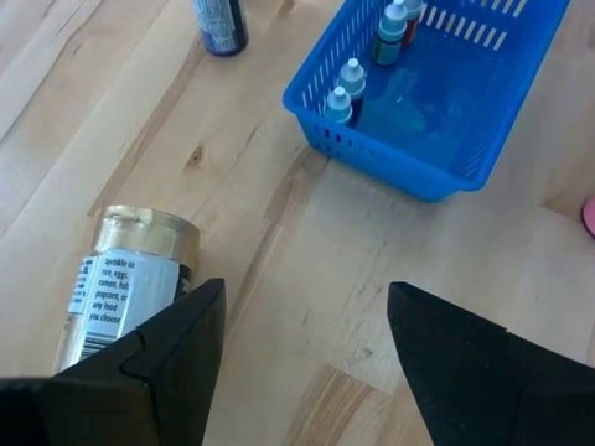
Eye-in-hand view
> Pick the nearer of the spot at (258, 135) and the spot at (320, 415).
spot at (320, 415)
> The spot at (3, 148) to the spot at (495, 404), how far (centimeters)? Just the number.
33.5
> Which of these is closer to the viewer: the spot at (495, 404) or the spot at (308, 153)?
spot at (495, 404)
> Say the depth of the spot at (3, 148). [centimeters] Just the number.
27.7
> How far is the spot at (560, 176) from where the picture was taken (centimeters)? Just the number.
26.4
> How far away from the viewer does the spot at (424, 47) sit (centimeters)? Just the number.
29.6
